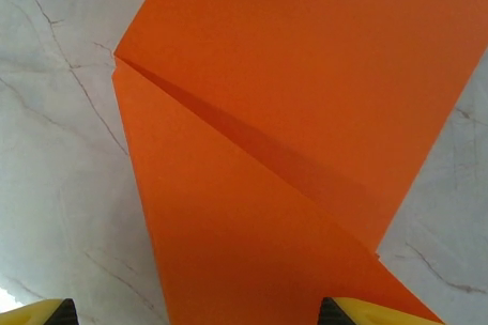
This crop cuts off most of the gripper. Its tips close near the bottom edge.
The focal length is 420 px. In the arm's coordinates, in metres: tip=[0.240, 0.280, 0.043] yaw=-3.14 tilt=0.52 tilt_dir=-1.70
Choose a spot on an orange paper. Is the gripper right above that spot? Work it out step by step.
Orange paper: pixel (295, 66)
Where the gripper would land: (191, 290)
Gap right in the image ≈ 0.032 m
Gap up in the image ≈ 0.065 m
Image right, in the arm's axes = (cos(yaw), sin(yaw)) = (cos(-3.14), sin(-3.14)) = (-1.000, -0.002)
Image up, in the arm's axes = (-sin(yaw), cos(yaw)) = (0.002, -1.000)
Move = gap right × image right + gap up × image up = 0.032 × (-1.000, -0.002) + 0.065 × (0.002, -1.000) = (-0.032, -0.065) m
Goal = tip + move = (0.240, 0.280) + (-0.032, -0.065) = (0.208, 0.215) m
Length of the move = √((-0.032)² + (-0.065)²) = 0.072 m
Lined up (within 0.02 m)? 0.072 ≥ 0.02, so no
